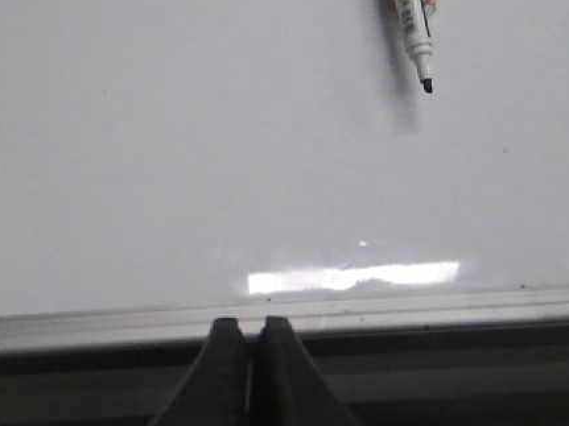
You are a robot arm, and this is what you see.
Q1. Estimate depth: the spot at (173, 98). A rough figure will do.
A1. Roughly 35 cm

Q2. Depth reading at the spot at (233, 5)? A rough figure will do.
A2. Roughly 37 cm

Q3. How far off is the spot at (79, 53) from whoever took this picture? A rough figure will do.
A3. Roughly 35 cm

